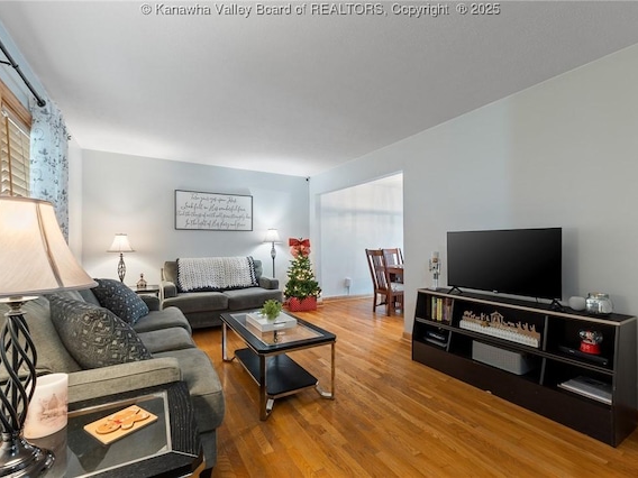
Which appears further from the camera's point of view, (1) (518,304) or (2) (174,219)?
(2) (174,219)

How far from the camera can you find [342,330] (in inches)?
160

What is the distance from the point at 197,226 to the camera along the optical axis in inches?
196

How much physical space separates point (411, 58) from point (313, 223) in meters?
3.90

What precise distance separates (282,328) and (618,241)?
2.40 meters

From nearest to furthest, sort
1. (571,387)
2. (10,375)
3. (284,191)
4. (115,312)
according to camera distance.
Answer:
(10,375), (571,387), (115,312), (284,191)

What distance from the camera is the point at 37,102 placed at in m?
2.39

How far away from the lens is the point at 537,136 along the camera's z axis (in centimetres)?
250

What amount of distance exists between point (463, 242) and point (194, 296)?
10.4 feet

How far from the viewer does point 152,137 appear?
373 centimetres

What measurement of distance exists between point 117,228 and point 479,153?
184 inches

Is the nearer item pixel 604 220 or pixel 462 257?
pixel 604 220

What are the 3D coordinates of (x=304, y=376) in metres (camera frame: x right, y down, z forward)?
(-0.11, 1.07, 2.43)

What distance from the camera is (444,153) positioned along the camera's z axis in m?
3.24

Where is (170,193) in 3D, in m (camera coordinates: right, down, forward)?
(-2.27, -0.69, 4.79)

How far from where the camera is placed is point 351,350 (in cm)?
332

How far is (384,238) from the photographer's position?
6695mm

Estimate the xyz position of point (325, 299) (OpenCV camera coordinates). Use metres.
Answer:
(0.12, 1.15, 5.97)

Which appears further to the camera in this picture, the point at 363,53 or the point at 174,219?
the point at 174,219

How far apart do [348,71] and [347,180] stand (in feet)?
8.55

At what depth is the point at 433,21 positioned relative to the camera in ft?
5.79

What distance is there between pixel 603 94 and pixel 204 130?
3.49 metres

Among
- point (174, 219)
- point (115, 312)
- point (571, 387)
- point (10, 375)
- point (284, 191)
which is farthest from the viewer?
point (284, 191)
